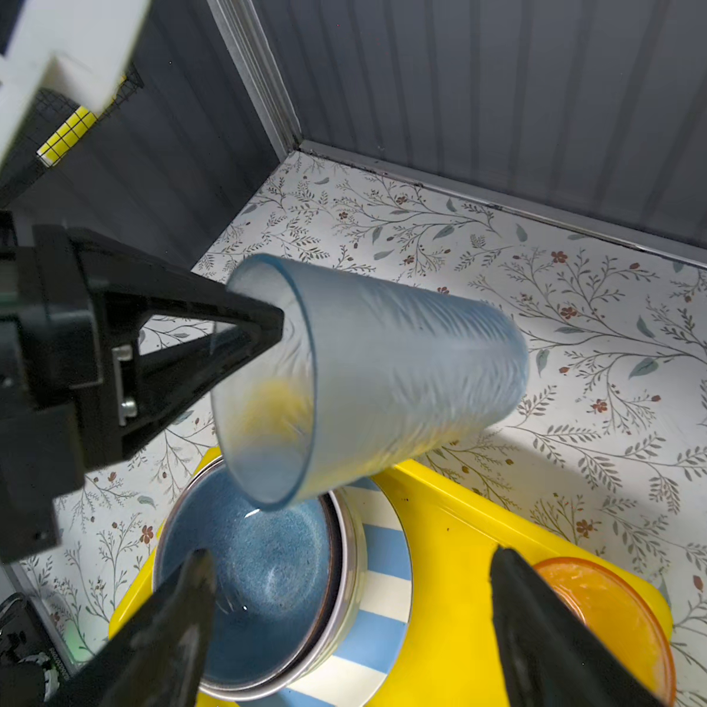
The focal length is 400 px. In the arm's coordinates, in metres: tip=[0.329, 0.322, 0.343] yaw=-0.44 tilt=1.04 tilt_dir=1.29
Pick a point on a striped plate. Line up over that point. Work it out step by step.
Striped plate: at (349, 676)
Going straight down, the gripper lands at: (441, 597)
Offset right in the picture ≈ -0.076 m
Offset up in the picture ≈ -0.050 m
Picture right, in the arm's axes = (cos(yaw), sin(yaw)) = (cos(-0.44), sin(-0.44)) = (0.905, -0.426)
Picture up, in the arm's axes = (-sin(yaw), cos(yaw)) = (0.426, 0.905)
Move = offset right * picture right + offset up * picture up = -0.076 * (0.905, -0.426) + (-0.050) * (0.426, 0.905) = (-0.090, -0.013) m
Target = tip + move = (0.329, 0.322) + (-0.090, -0.013) = (0.239, 0.309) m
Distance to move = sqrt((-0.090)^2 + (-0.013)^2) = 0.091 m
Lined up to begin with (within 0.02 m)? 0.091 >= 0.02, so no
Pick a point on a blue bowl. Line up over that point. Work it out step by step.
Blue bowl: at (275, 551)
Going straight down, the gripper lands at: (441, 597)
Offset right in the picture ≈ -0.127 m
Offset up in the picture ≈ 0.032 m
Picture right, in the arm's axes = (cos(yaw), sin(yaw)) = (cos(-0.44), sin(-0.44)) = (0.905, -0.426)
Picture up, in the arm's axes = (-sin(yaw), cos(yaw)) = (0.426, 0.905)
Move = offset right * picture right + offset up * picture up = -0.127 * (0.905, -0.426) + 0.032 * (0.426, 0.905) = (-0.101, 0.083) m
Target = tip + move = (0.329, 0.322) + (-0.101, 0.083) = (0.228, 0.405) m
Distance to move = sqrt((-0.101)^2 + 0.083^2) = 0.131 m
Lined up to begin with (within 0.02 m)? 0.131 >= 0.02, so no
